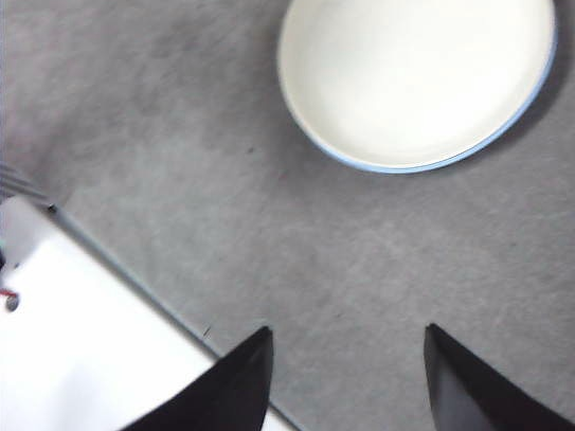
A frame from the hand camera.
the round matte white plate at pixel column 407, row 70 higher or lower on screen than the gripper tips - higher
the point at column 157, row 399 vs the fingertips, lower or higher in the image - lower
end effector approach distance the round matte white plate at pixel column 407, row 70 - 28.5 centimetres
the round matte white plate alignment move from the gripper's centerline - 4.7 centimetres right, 5.1 centimetres up
